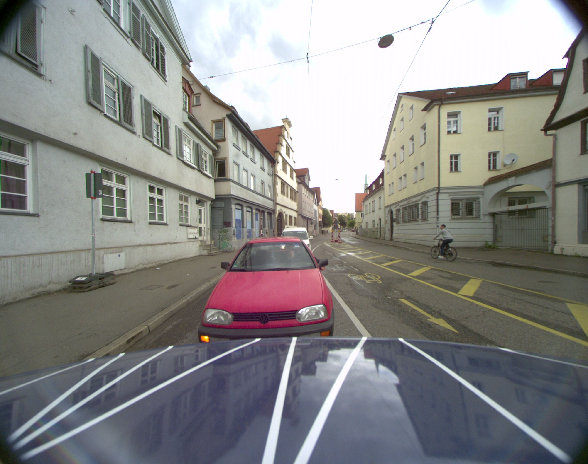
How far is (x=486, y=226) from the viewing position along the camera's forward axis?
49.2 feet

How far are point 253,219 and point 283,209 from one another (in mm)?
9282

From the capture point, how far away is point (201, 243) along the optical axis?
12.5 m

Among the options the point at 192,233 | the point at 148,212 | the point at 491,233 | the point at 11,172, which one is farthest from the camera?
the point at 491,233

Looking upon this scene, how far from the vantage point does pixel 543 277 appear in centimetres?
706

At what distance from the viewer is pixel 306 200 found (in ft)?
133

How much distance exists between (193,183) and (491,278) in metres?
13.3

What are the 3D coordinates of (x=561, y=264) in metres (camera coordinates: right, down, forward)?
(11.10, 1.27, 8.60)

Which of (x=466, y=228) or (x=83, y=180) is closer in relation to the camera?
(x=83, y=180)

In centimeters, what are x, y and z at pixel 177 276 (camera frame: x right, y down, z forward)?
(-421, 150, 741)

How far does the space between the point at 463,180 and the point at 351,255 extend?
10.4 m

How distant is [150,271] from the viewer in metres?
7.98

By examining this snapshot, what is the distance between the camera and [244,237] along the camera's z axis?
16130mm

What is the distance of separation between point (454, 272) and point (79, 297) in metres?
11.4

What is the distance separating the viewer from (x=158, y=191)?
8.82 m

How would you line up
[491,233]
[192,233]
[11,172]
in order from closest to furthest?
1. [11,172]
2. [192,233]
3. [491,233]

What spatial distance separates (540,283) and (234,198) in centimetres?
1472

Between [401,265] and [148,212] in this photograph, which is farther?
[401,265]

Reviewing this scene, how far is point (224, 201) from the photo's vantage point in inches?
560

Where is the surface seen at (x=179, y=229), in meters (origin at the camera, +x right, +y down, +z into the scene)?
(-5.68, -0.23, 10.16)

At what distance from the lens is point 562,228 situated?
1027 cm

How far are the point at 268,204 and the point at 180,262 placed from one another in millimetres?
13294
